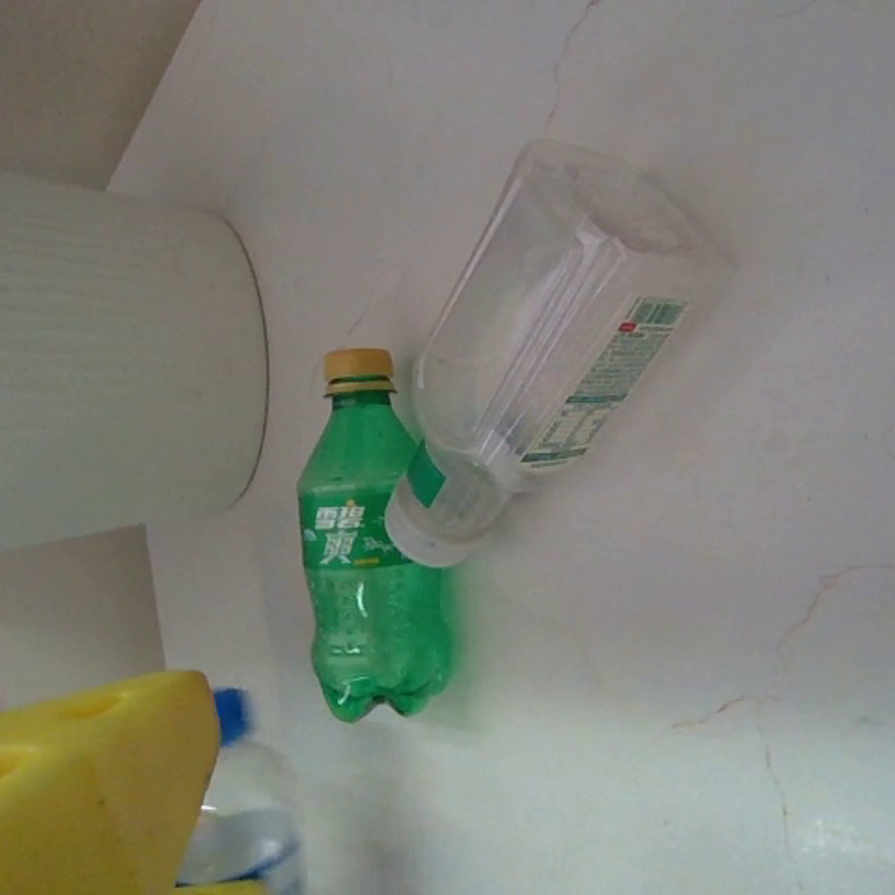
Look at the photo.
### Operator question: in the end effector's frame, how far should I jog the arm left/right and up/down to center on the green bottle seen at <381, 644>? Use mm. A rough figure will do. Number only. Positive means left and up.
[79, -145]

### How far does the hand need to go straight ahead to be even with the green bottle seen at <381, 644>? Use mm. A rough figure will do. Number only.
173

